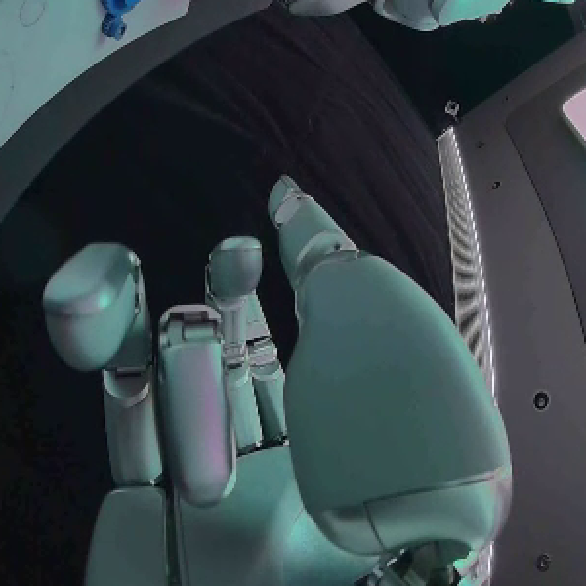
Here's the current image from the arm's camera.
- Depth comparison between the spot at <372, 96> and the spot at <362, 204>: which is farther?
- the spot at <372, 96>
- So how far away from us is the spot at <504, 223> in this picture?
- approximately 1.49 meters
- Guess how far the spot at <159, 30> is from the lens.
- approximately 0.27 meters
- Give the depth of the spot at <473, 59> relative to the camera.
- approximately 1.95 meters
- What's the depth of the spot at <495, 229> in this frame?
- approximately 1.54 meters
